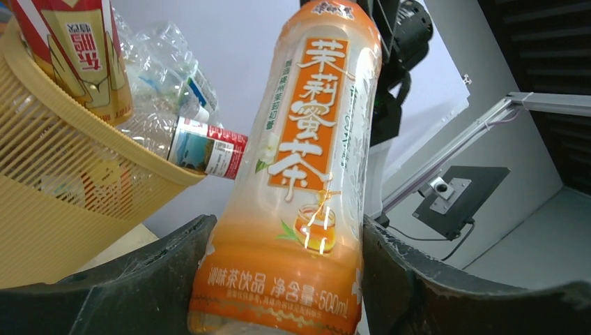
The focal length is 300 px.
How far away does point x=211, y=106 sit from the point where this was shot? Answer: It's about 48.2 cm away.
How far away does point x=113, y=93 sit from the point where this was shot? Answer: It's about 28.5 cm away.
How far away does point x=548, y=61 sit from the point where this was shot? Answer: It's about 209.2 cm away.
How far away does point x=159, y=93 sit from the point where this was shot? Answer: It's about 38.2 cm away.
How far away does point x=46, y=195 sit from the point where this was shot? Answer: It's about 29.8 cm away.
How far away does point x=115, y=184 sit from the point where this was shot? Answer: It's about 32.2 cm away.
